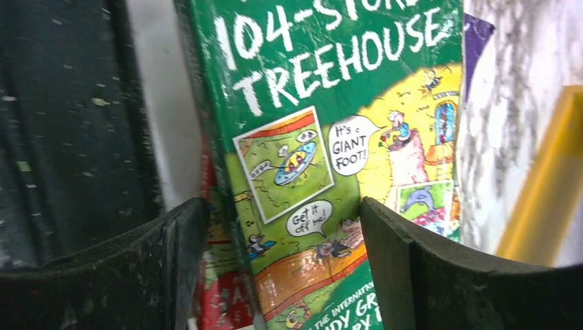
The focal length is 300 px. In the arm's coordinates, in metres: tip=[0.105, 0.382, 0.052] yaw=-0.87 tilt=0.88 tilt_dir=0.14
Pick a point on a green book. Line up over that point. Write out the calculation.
Green book: pixel (326, 75)
Spot straight below the gripper: (282, 204)
Gap right in the image ~ 0.007 m
Gap up in the image ~ 0.059 m
Image right, in the arm's axes = (cos(yaw), sin(yaw)) = (cos(-0.87), sin(-0.87)) = (0.645, -0.764)
Image up, in the arm's axes = (-sin(yaw), cos(yaw)) = (0.764, 0.645)
Move = gap right * image right + gap up * image up = 0.007 * (0.645, -0.764) + 0.059 * (0.764, 0.645) = (0.050, 0.033) m
New position = tip + move = (0.105, 0.382) + (0.050, 0.033) = (0.155, 0.415) m
Distance to move = sqrt(0.050**2 + 0.033**2) = 0.060 m
Already lined up (within 0.02 m)? 0.060 >= 0.02, so no
